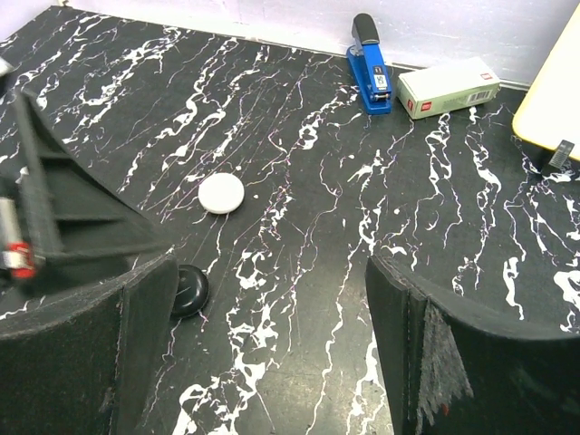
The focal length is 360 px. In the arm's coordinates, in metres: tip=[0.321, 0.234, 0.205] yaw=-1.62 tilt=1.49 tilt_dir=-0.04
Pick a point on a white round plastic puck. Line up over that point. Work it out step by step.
White round plastic puck: pixel (220, 195)
Spot straight below the gripper: (293, 366)
Offset right in the image ~ -0.073 m
Offset up in the image ~ 0.171 m
Image right, in the arm's axes = (cos(yaw), sin(yaw)) = (cos(-1.62), sin(-1.62)) = (-0.049, -0.999)
Image up, in the arm's axes = (-sin(yaw), cos(yaw)) = (0.999, -0.049)
Move = offset right * image right + offset up * image up = -0.073 * (-0.049, -0.999) + 0.171 * (0.999, -0.049) = (0.174, 0.065) m
New position = tip + move = (0.321, 0.234) + (0.174, 0.065) = (0.495, 0.299) m
Length of the move = sqrt(0.174**2 + 0.065**2) = 0.186 m
Lined up to begin with (within 0.02 m)? 0.186 >= 0.02, so no
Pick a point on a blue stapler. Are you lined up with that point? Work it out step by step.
Blue stapler: pixel (365, 58)
Spot straight below the gripper: (293, 366)
Offset right in the image ~ 0.104 m
Offset up in the image ~ 0.369 m
Image right, in the arm's axes = (cos(yaw), sin(yaw)) = (cos(-1.62), sin(-1.62)) = (-0.049, -0.999)
Image up, in the arm's axes = (-sin(yaw), cos(yaw)) = (0.999, -0.049)
Move = offset right * image right + offset up * image up = 0.104 * (-0.049, -0.999) + 0.369 * (0.999, -0.049) = (0.364, -0.122) m
New position = tip + move = (0.321, 0.234) + (0.364, -0.122) = (0.685, 0.112) m
Length of the move = sqrt(0.364**2 + (-0.122)**2) = 0.384 m
Lined up (within 0.02 m)? 0.384 >= 0.02, so no
